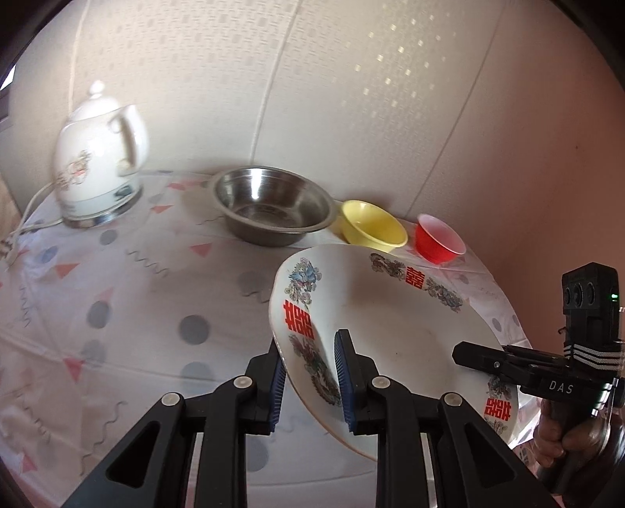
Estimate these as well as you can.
| measured depth of the steel bowl seen at x=274, y=203 | 37.0 cm |
| more distant: the patterned plastic cloth seen at x=137, y=293 or the yellow bowl seen at x=375, y=227 | the yellow bowl |
| depth reading for pixel x=199, y=381 | 16.6 cm |
| dist the steel bowl seen at x=274, y=203 to the yellow bowl seen at x=375, y=227 | 17.8 cm |
| pixel x=383, y=360 to pixel x=344, y=113 straight line | 40.3 cm |
| pixel x=143, y=265 depth | 22.0 cm |
| pixel x=387, y=287/pixel x=437, y=382 farther from lens | pixel x=387, y=287 |
| nearer of pixel x=344, y=113 and pixel x=430, y=141 | pixel x=344, y=113 |
